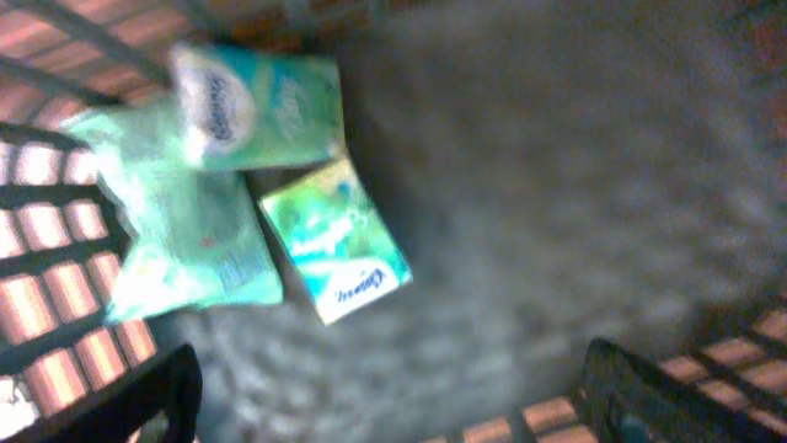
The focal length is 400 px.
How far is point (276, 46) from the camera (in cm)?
19.7
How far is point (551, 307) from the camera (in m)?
0.23
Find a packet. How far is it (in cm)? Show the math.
Location: (321, 213)
Opposite edges: (303, 178), (370, 302)
Size in pixels = √((370 − 303)² + (302 − 178)²) = 141 px
Real size ≈ 7.3 cm
Distance = focal length × real size ÷ size in pixels = 400 × 7.3 ÷ 141 = 20.7 cm
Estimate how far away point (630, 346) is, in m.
0.23
